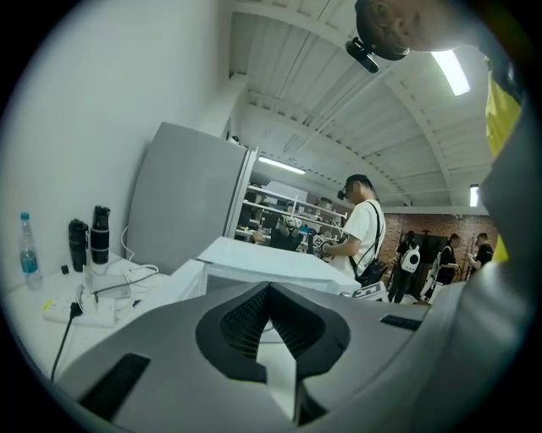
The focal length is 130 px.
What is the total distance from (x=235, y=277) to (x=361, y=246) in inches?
30.15

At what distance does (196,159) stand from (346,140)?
2562 mm

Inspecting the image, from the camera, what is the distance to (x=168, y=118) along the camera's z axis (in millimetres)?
588

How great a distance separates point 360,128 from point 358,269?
7.104 feet

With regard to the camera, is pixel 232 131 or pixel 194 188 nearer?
pixel 194 188

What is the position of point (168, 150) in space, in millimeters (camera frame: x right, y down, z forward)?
(-506, -329, 491)

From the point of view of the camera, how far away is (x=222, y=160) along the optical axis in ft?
1.977

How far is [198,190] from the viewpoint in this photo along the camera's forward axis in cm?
57.2

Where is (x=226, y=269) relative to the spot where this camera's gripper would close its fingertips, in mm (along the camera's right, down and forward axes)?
(-106, 64, 155)

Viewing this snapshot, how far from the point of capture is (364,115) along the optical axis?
4.301 ft

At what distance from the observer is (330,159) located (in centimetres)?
279.8

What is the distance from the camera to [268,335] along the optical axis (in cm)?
30.8

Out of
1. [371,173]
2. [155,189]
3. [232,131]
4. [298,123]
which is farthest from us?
[371,173]

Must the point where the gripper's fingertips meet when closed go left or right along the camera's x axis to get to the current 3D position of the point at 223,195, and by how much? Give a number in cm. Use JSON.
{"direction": "left", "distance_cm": 24.3}

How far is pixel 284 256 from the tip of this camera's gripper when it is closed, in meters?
0.362

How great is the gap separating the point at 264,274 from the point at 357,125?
8.071ft

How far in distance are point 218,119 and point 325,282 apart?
5.353 ft

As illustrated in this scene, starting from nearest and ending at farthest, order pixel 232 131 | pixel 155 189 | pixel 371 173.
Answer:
pixel 155 189 → pixel 232 131 → pixel 371 173

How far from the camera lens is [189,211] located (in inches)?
22.19

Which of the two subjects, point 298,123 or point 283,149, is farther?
point 283,149

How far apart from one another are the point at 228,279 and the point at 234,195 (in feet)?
1.505

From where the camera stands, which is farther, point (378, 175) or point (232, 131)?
point (378, 175)

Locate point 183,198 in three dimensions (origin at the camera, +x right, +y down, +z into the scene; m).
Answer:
(-0.422, -0.088, 0.548)

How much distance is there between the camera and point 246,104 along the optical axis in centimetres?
171.1

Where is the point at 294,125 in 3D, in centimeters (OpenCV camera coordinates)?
(41.3, -158.9, 193.9)

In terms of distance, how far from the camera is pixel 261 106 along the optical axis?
1.761 m

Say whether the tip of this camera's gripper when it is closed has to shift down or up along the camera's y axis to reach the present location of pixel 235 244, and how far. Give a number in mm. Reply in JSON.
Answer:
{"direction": "down", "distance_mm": 52}
